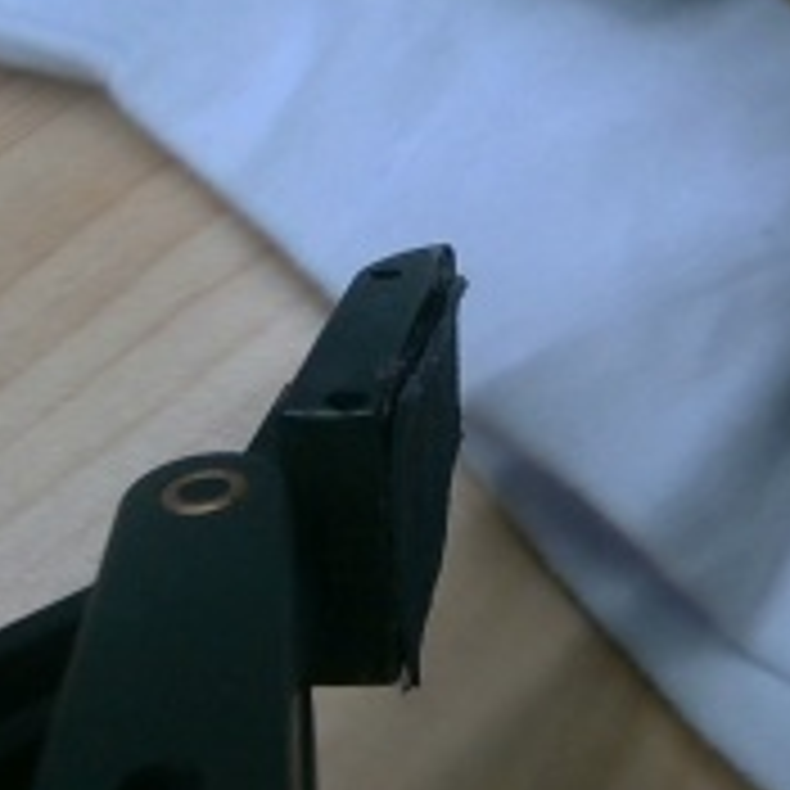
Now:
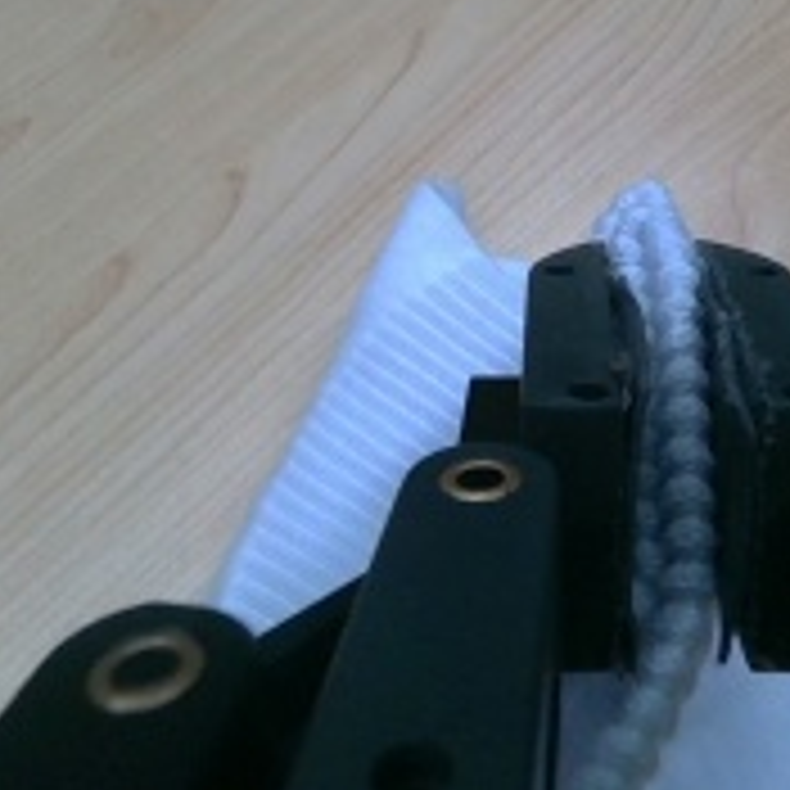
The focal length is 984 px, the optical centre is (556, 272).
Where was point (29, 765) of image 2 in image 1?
on the gripper
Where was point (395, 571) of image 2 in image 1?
on the gripper
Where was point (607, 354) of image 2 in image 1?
on the gripper
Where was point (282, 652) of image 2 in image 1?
on the gripper
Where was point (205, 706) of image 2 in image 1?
on the gripper
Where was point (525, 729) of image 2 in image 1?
on the gripper
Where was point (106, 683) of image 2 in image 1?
on the gripper
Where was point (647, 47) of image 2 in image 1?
out of view
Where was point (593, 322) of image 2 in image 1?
on the gripper
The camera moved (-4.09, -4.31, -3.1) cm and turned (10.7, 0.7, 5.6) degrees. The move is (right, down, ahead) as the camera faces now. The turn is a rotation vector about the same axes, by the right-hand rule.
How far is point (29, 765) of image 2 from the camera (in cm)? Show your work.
In image 1: it moves with the camera, so can't triangulate
Estimated depth ≈ 5.1 cm
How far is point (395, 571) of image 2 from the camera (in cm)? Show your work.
In image 1: it moves with the camera, so can't triangulate
Estimated depth ≈ 6.3 cm
